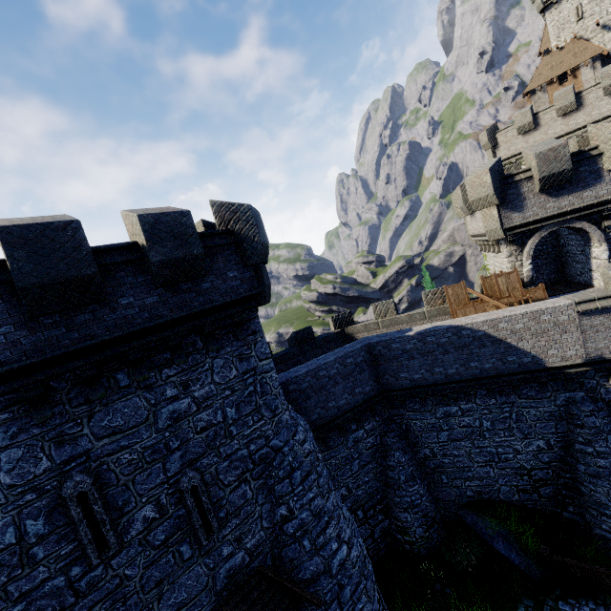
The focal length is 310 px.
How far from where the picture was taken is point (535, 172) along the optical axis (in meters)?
14.8

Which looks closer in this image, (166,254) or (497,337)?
(166,254)

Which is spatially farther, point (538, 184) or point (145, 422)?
point (538, 184)

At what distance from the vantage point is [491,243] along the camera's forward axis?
55.7ft

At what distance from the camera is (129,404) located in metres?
7.67

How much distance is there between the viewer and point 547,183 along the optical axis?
14.7 meters

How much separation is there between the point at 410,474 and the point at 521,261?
493 inches

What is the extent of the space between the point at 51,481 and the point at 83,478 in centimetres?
58

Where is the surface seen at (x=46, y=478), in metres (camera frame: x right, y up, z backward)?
(-5.55, -3.71, -6.55)

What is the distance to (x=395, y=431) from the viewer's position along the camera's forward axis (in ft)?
50.8

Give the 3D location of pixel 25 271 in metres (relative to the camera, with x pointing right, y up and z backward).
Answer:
(-5.45, 0.66, -5.94)

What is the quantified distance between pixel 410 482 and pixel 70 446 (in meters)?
14.4

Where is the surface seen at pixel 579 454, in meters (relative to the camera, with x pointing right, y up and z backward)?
(11.68, -6.38, -13.05)

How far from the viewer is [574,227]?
15.5m

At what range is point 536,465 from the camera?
46.3ft

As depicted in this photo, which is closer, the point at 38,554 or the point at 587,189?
the point at 38,554

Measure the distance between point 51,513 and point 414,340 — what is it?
43.7 ft

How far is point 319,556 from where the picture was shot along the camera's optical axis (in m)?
10.0

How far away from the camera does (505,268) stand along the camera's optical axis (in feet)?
55.3

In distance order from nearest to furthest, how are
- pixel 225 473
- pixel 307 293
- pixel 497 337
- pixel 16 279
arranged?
pixel 16 279, pixel 225 473, pixel 497 337, pixel 307 293

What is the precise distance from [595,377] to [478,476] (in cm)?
686

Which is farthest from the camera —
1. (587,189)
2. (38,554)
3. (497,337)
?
(587,189)

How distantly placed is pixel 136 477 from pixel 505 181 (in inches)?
765
